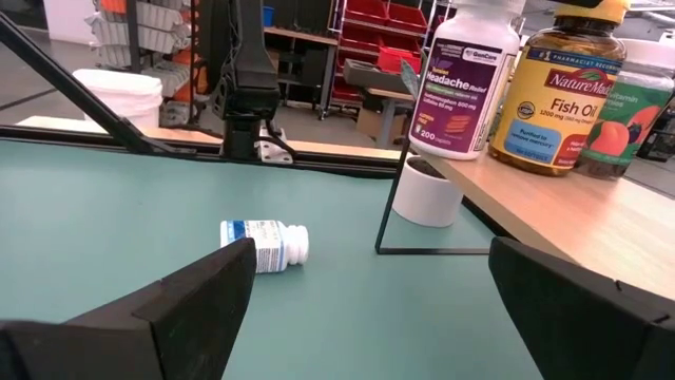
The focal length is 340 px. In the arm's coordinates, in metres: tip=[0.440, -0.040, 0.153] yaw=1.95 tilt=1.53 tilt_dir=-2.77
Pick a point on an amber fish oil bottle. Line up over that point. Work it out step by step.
Amber fish oil bottle: pixel (558, 95)
Spot straight below the gripper: below the image
Gap right in the image ≈ 0.150 m
Gap up in the image ≈ 0.172 m
Image right, in the arm's axes = (cos(yaw), sin(yaw)) = (cos(1.95), sin(1.95)) = (-0.370, 0.929)
Image up, in the arm's axes = (-sin(yaw), cos(yaw)) = (-0.929, -0.370)
Move = gap right * image right + gap up * image up = 0.150 * (-0.370, 0.929) + 0.172 * (-0.929, -0.370) = (-0.215, 0.076) m
Goal = tip + move = (0.440, -0.040) + (-0.215, 0.076) = (0.225, 0.036) m
Length of the move = sqrt((-0.215)^2 + 0.076^2) = 0.228 m
Lined up already (within 0.02 m)? 0.228 >= 0.02, so no
